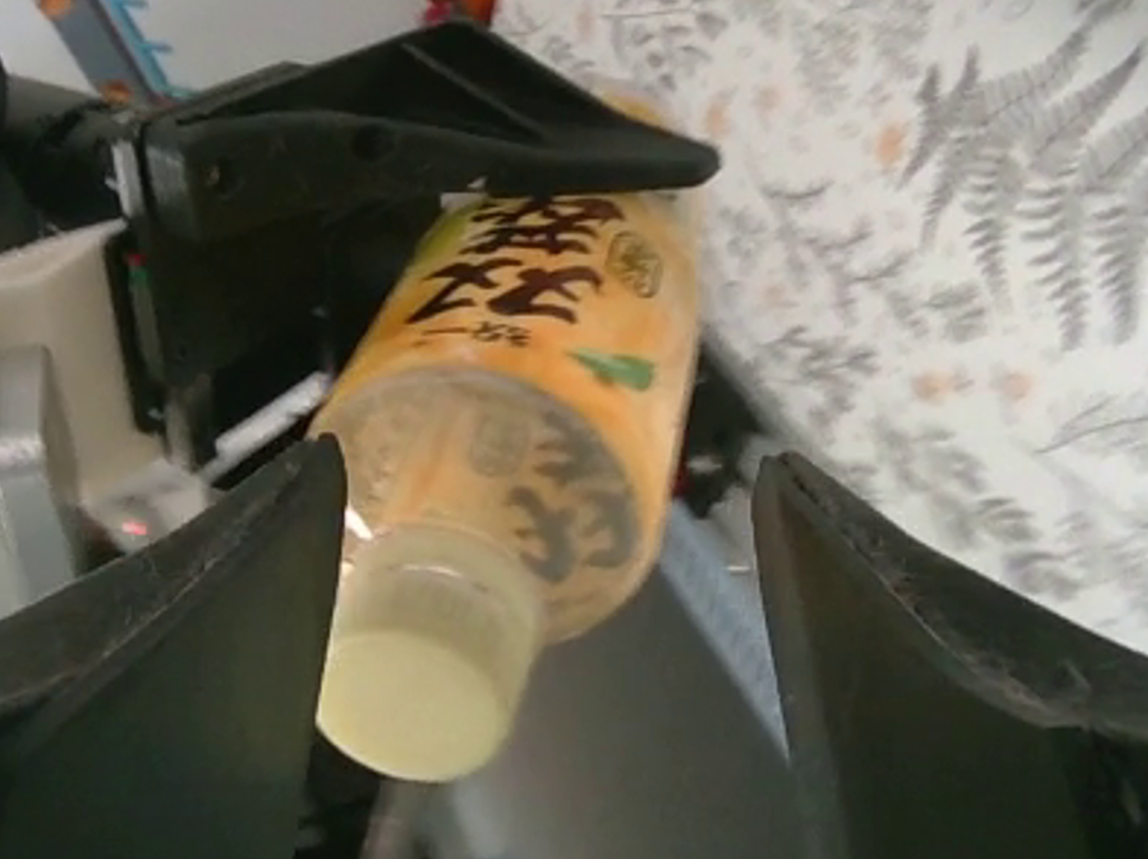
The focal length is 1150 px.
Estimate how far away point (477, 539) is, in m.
0.17
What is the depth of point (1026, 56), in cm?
39.5
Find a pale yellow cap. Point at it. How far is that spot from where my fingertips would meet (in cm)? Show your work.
Where the fingertips would meet: pixel (547, 467), depth ≈ 14.9 cm
Pale yellow cap: pixel (416, 690), depth ≈ 15.4 cm
Forward = object depth − fingertip depth = 15.4 − 14.9 = 0.5 cm
Right of the fingertips ≈ -1.8 cm
Down from the fingertips ≈ 3.1 cm
Distance = √(forward² + right² + down²) = √(0.5² + (-1.8)² + 3.1²) = 3.6 cm
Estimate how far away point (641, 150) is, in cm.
25.7
